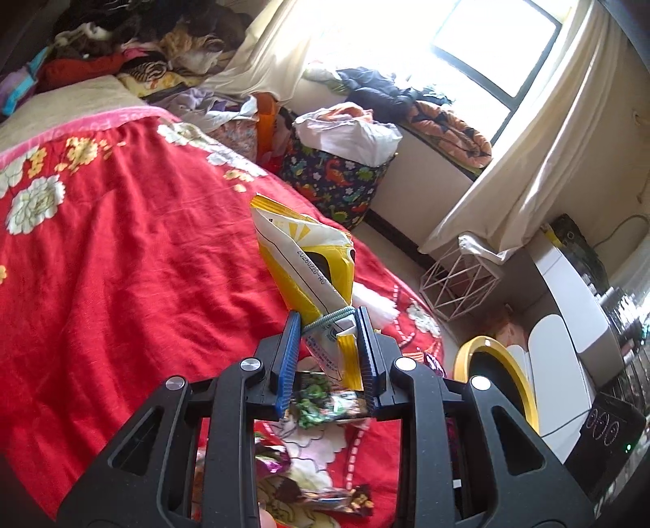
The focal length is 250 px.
pixel (236, 229) range from camera - 11 inches
pixel (455, 327) / pixel (506, 368) distance - 40 inches
pixel (450, 297) camera distance - 53 inches
deeper of pixel (506, 368) and pixel (177, 282) - pixel (506, 368)
depth order pixel (455, 327) vs pixel (303, 260) - farther - pixel (455, 327)
pixel (397, 70) camera range - 53 inches
range pixel (397, 70) to pixel (177, 282) - 74 inches
